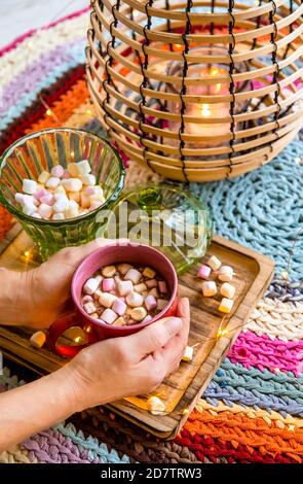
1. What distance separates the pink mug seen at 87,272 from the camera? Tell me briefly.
The camera is 89.9 centimetres from the pink mug seen at 87,272.
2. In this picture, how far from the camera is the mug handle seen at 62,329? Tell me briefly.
87.6 centimetres, roughly.
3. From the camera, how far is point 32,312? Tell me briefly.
It's about 90.5 centimetres away.
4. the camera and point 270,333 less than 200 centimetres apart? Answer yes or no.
Yes.
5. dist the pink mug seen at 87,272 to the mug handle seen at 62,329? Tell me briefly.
Best guess: 5.3 centimetres.
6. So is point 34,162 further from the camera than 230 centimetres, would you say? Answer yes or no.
No.
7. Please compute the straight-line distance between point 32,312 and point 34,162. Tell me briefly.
Straight line: 16.3 centimetres.
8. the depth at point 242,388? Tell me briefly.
The camera is 92.1 centimetres from point 242,388.
